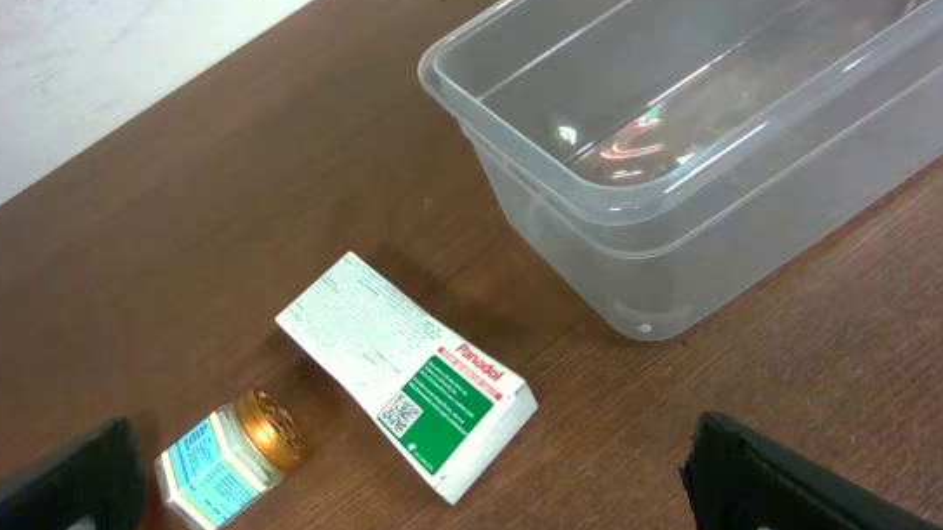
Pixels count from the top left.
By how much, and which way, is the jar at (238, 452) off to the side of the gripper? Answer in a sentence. With respect to the gripper tips, the lateral displacement of the jar at (238, 452) is 7.2 centimeters left.
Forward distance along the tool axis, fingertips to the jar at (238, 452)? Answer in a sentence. To be level with the jar at (238, 452), the gripper must still advance 9.4 centimeters.
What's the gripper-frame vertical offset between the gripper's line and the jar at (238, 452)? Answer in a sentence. Aligning the fingers with the jar at (238, 452), as seen in the wrist camera, takes a vertical move of 10.0 centimeters down.
